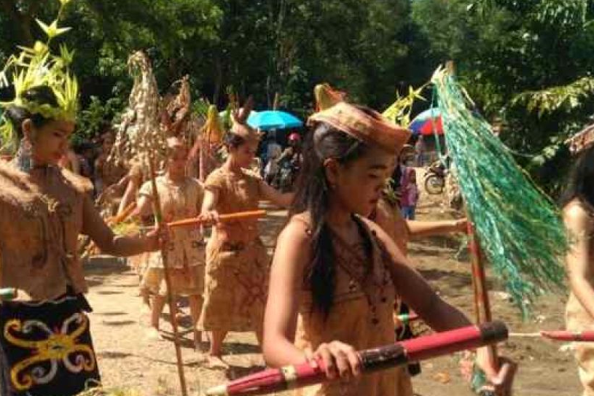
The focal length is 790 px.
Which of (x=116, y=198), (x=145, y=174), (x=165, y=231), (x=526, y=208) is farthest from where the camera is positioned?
(x=116, y=198)

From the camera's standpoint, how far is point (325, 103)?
181 inches

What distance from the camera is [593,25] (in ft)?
44.9

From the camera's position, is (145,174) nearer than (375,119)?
No

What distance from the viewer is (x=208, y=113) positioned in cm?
905

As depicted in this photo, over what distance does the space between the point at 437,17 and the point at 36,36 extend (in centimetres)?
3349

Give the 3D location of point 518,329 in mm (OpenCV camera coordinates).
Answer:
(2334, 1387, 8450)

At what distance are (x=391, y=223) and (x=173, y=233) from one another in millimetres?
2659

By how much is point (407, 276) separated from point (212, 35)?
560 inches

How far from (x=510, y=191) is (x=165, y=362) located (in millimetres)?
4363

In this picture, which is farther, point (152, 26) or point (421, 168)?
point (421, 168)

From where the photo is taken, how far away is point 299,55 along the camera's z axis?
27624 millimetres

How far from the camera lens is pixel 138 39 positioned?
14.5 m

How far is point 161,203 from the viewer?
22.9ft

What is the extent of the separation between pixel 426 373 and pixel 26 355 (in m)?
4.32

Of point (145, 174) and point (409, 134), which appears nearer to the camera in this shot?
point (409, 134)

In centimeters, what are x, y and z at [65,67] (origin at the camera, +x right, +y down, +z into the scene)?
(-119, -67, 401)

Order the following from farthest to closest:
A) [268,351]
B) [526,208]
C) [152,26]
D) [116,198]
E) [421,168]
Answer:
1. [421,168]
2. [152,26]
3. [116,198]
4. [526,208]
5. [268,351]

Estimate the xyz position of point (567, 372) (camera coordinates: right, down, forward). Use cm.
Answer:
(244, 158, 725)

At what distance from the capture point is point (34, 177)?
3700 millimetres

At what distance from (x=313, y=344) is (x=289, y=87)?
28035 mm

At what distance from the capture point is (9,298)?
3128mm

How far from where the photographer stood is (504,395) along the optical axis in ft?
9.45
